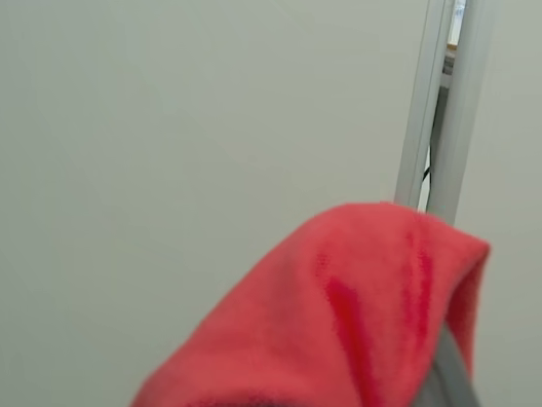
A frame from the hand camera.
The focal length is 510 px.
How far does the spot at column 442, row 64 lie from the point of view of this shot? 55.7 centimeters
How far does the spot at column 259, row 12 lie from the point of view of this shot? 55.5 centimeters
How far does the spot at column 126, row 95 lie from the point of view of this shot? 57.5 centimeters
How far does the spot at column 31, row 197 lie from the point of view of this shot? 59.7 centimeters
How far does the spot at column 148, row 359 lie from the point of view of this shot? 62.2 centimeters
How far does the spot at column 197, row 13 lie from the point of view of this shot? 55.8 centimeters
